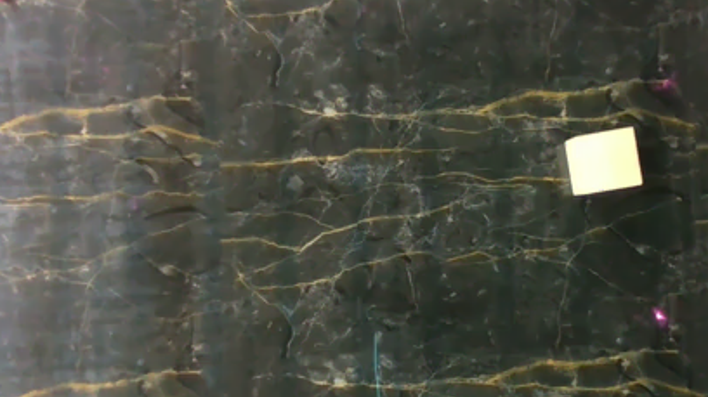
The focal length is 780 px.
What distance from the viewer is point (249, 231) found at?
1.416ft

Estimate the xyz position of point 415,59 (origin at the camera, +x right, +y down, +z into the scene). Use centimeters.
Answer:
(3.4, -7.6, 42.6)

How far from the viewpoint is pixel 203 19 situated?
436mm

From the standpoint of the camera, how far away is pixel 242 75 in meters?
0.434

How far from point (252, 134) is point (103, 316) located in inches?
4.97

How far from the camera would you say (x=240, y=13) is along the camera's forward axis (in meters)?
0.435

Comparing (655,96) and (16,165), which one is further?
(16,165)

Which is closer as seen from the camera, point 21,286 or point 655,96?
point 655,96

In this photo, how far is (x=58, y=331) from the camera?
44.0cm

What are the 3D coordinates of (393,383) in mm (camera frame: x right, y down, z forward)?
(21, 101, 423)

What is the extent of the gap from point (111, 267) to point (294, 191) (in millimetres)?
106

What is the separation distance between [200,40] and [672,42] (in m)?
0.256

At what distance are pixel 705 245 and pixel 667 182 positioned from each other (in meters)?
0.040

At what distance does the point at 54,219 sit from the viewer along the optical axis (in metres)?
0.441

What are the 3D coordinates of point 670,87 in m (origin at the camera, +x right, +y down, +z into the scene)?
(0.172, -0.061, 0.413)

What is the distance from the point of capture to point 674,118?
0.413 meters

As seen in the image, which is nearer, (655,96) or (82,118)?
(655,96)

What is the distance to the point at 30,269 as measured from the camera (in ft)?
1.449

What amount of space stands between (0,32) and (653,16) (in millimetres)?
351

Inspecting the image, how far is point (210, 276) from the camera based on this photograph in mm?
433
